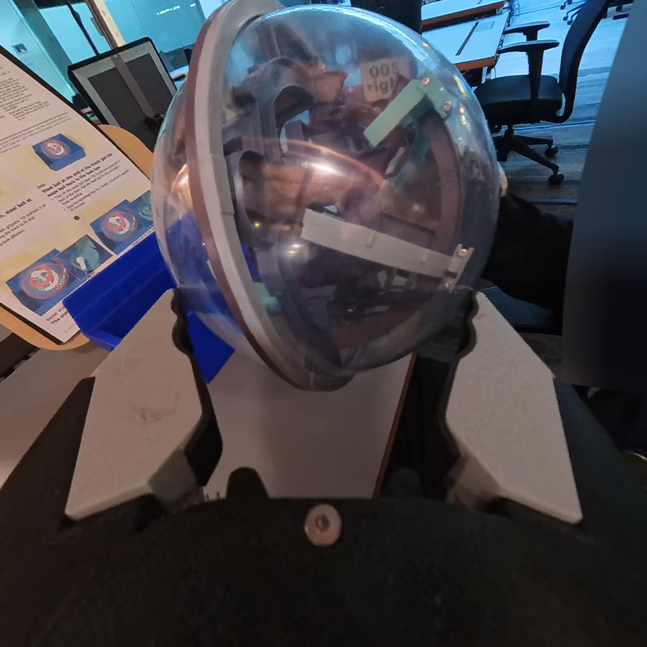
how much farther point (397, 380) is than point (420, 264) (cm) = 23.4
range to point (523, 431) (cm) = 6.9
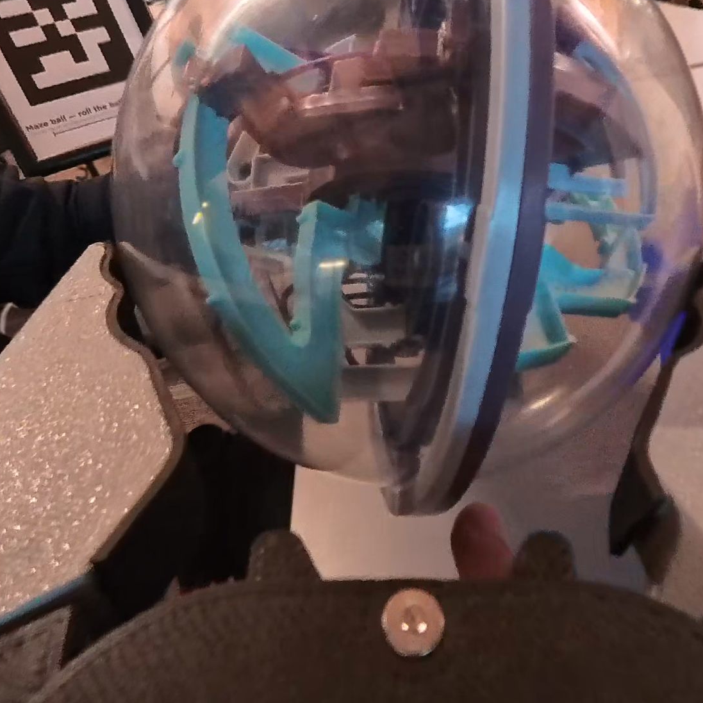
how much farther point (477, 568) is than point (361, 134) (cm) = 15.7
range to point (309, 399) (cm) = 10.3
